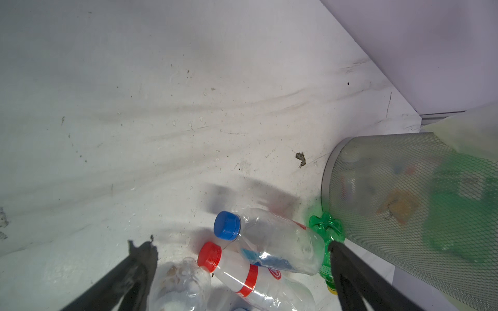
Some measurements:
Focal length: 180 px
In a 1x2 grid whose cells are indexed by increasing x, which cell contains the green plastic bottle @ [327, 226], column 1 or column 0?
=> column 1
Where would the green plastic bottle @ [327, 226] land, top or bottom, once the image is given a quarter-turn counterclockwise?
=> top
